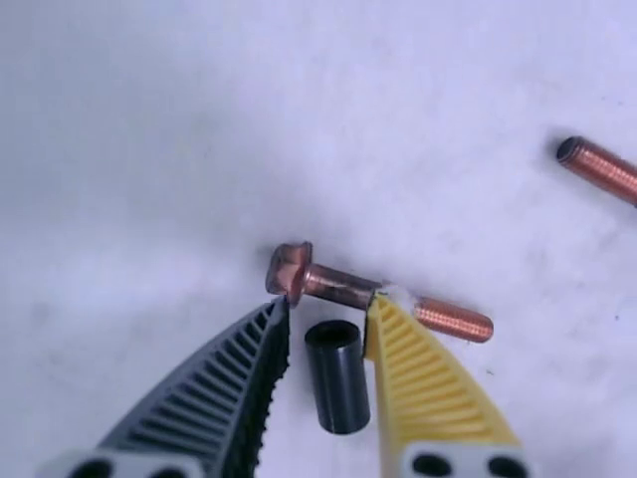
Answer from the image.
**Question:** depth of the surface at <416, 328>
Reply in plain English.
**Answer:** Looks like 10.9 cm.

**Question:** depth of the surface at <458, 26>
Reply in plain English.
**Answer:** Close to 11.6 cm.

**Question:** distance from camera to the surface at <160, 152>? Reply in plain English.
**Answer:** The depth is 12.6 cm.

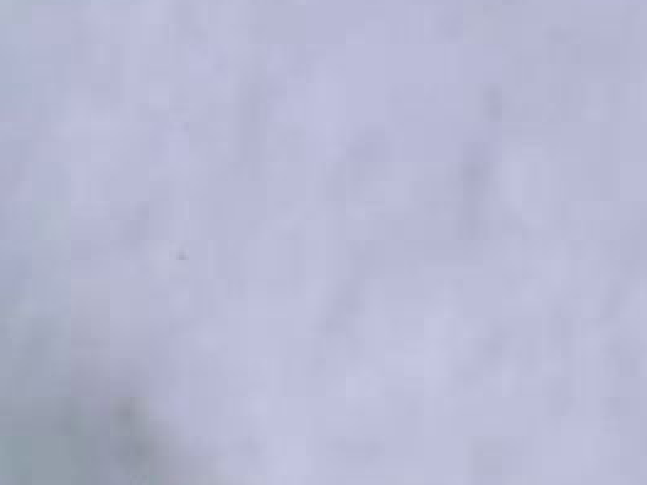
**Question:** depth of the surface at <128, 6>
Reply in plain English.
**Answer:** Looks like 14.9 cm.

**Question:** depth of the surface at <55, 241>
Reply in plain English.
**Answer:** Close to 14.2 cm.

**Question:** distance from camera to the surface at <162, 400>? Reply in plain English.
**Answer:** The depth is 13.8 cm.

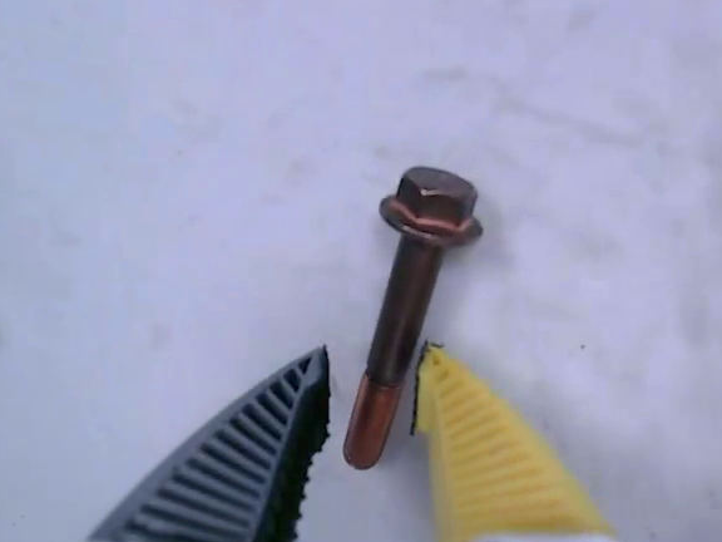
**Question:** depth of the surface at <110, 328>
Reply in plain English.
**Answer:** Looks like 15.1 cm.

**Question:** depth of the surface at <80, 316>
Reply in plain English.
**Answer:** Close to 15.3 cm.

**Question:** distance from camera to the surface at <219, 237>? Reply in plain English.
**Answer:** The depth is 13.3 cm.

